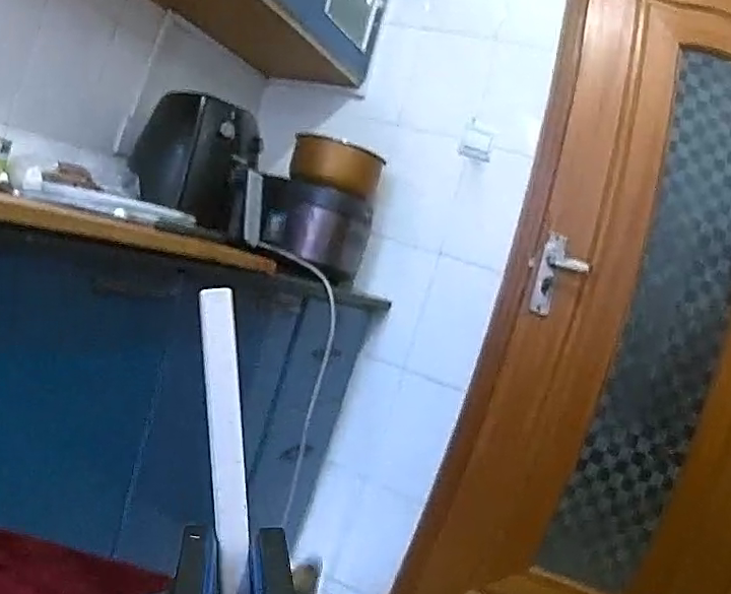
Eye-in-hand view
How far do you reckon the spot at (439, 216) is from the spot at (214, 162)? Measure in feet.

2.0 feet

need distance the spot at (558, 239) to the spot at (520, 192)
Measure in feet.

Best guess: 0.6 feet.

The spot at (214, 162) closer than 8.6 feet to the lens? Write 1 for yes and 0 for no.

1

